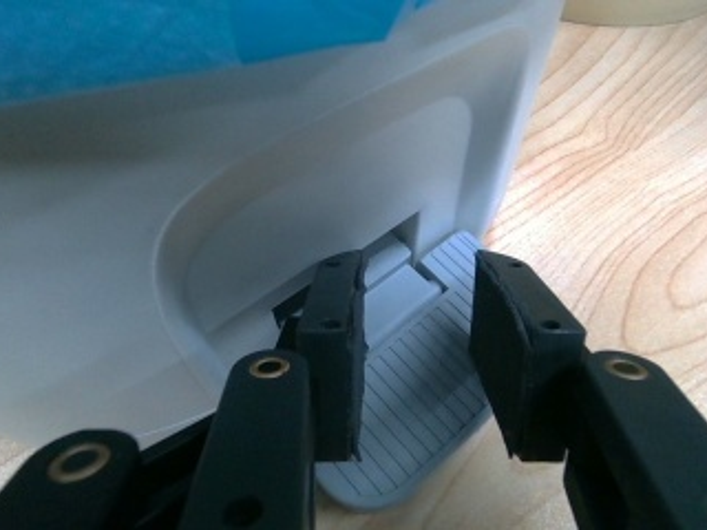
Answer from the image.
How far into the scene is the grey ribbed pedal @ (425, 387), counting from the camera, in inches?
3.8
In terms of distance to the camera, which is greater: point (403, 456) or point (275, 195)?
point (403, 456)
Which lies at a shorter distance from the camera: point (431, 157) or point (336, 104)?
point (336, 104)
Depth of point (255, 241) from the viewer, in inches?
2.9
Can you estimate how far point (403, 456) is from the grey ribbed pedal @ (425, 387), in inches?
0.6
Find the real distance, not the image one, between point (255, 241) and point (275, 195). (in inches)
0.3
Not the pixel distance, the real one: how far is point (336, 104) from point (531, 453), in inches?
2.4
